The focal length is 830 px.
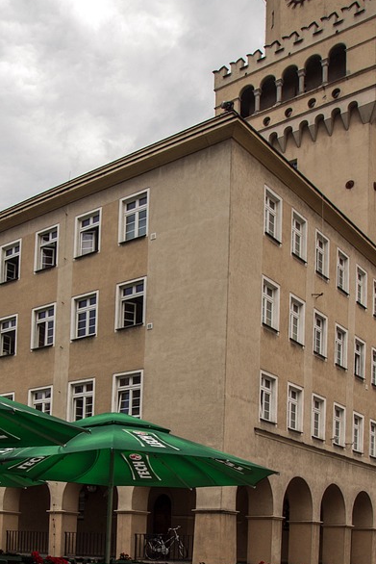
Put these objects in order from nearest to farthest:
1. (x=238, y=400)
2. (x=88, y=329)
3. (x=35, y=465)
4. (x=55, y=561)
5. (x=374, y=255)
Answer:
1. (x=55, y=561)
2. (x=35, y=465)
3. (x=238, y=400)
4. (x=88, y=329)
5. (x=374, y=255)

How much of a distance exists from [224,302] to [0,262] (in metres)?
12.3

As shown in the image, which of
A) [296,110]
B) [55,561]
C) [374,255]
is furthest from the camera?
[296,110]

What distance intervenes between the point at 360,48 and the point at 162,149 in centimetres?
1755

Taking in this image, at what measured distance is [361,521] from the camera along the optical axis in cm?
3290

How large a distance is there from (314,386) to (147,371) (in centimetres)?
673

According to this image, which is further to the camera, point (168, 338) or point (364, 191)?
point (364, 191)

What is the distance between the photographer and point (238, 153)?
2549 cm

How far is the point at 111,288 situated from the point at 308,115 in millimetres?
17771

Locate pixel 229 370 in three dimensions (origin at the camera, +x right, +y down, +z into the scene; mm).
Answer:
(1173, 2524, 23628)

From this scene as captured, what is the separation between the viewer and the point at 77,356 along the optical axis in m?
28.1

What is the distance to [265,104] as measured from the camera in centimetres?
4384

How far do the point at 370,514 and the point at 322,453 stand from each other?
5.77 meters

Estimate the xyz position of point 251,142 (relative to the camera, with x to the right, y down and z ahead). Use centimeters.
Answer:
(195, -428, 2601)

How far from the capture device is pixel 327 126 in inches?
1599

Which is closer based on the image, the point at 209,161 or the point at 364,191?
the point at 209,161

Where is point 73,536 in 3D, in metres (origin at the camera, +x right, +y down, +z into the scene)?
(-3.75, 8.35, 26.63)

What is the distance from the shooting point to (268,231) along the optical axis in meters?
27.1

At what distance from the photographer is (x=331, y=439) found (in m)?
29.8

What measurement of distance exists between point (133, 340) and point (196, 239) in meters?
3.85

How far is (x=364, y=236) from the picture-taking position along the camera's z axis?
3352cm

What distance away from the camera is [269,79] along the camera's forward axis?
4357cm

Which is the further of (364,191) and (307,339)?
(364,191)
